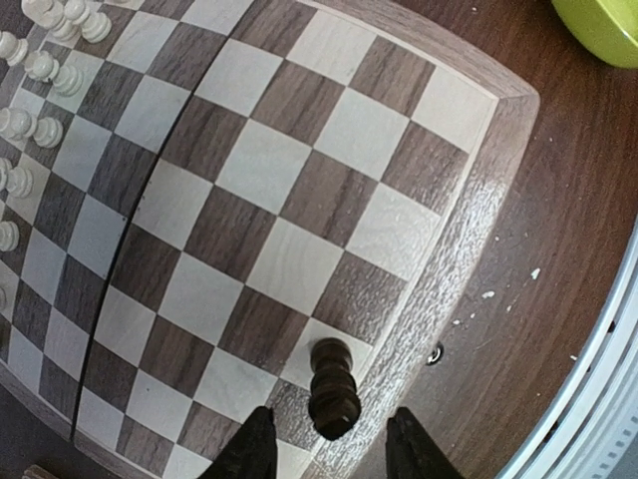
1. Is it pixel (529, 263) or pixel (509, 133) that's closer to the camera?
Pixel (509, 133).
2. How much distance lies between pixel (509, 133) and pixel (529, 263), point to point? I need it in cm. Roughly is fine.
Roughly 7 centimeters.
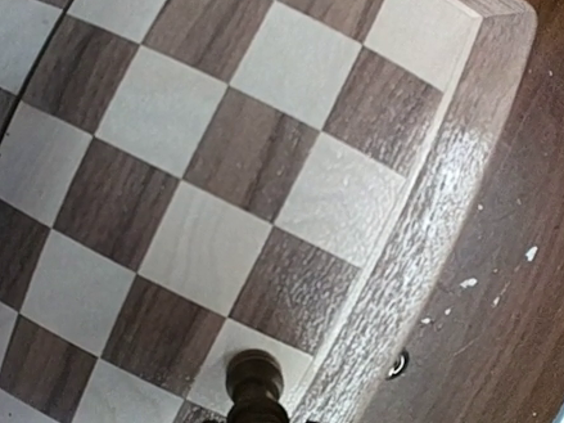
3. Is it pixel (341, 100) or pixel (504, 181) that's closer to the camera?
Pixel (341, 100).
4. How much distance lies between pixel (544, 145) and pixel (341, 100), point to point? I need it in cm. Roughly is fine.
Roughly 10 centimeters.
